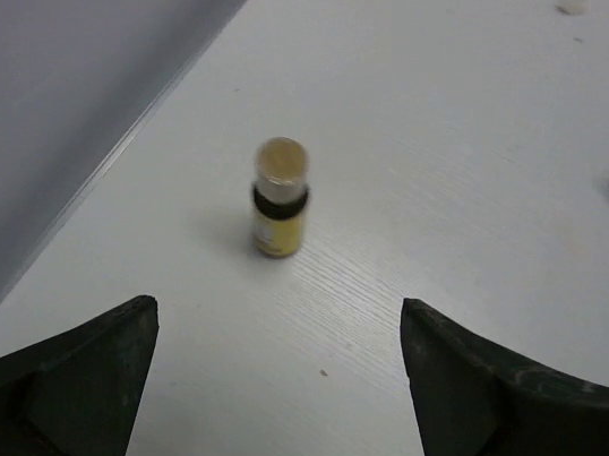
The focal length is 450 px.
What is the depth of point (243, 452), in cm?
34.5
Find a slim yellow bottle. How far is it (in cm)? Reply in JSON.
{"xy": [282, 160], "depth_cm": 23.8}
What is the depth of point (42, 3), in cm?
28.5
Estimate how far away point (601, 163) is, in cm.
41.2
